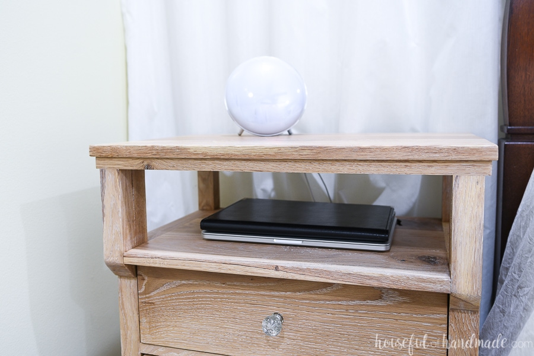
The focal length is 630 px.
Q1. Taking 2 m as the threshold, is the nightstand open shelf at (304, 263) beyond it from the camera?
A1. No.

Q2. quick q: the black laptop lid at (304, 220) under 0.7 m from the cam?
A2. No.

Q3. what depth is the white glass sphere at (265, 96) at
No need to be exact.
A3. 1.1 m.

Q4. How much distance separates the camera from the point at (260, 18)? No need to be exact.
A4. 1.3 m.

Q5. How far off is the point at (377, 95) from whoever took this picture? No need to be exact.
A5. 1.2 m.

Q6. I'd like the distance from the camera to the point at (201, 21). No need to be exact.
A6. 1.3 m.

